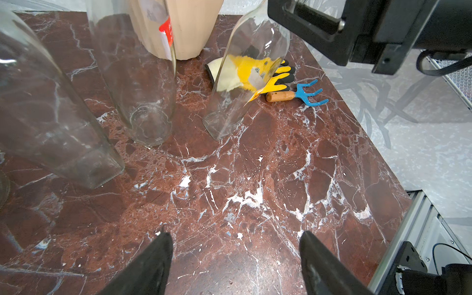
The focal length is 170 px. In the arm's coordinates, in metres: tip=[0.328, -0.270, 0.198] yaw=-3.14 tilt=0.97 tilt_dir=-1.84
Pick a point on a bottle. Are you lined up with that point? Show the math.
Bottle: pixel (259, 39)
Spot straight below the gripper: (190, 236)
Error right in the picture ≈ 0.025 m
Error up in the picture ≈ 0.172 m
Picture right, in the arm's axes = (cos(yaw), sin(yaw)) = (cos(-3.14), sin(-3.14)) = (-1.000, -0.002)
Picture up, in the arm's axes = (-sin(yaw), cos(yaw)) = (0.002, -1.000)
Move = error right * picture right + error up * picture up = 0.025 * (-1.000, -0.002) + 0.172 * (0.002, -1.000) = (-0.025, -0.172) m
Target = tip + move = (0.328, -0.270) + (-0.025, -0.172) = (0.303, -0.442) m
Length of the move = sqrt((-0.025)^2 + (-0.172)^2) = 0.174 m
Lined up (within 0.02 m)? 0.174 >= 0.02, so no
